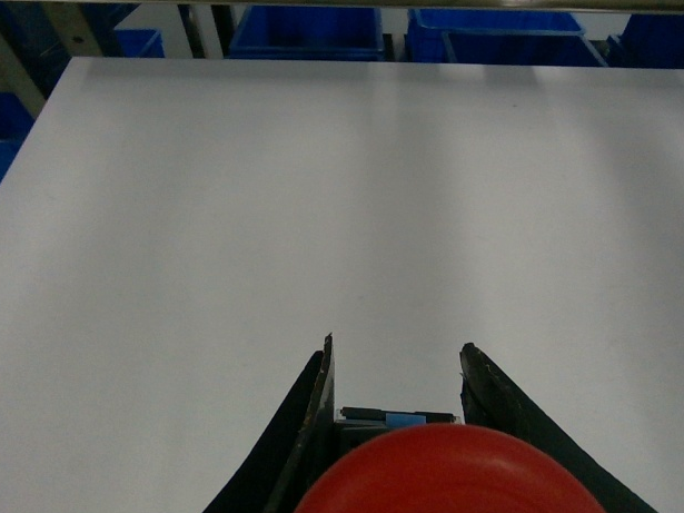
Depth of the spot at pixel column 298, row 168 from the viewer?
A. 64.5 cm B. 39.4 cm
B
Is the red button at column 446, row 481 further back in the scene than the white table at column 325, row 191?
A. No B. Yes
A
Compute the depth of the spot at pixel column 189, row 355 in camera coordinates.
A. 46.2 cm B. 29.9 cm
B
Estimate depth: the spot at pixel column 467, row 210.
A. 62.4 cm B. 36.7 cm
B
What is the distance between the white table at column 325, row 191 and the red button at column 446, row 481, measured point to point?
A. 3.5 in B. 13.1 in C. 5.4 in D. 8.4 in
B
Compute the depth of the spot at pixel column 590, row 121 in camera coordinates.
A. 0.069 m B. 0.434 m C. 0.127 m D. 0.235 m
B
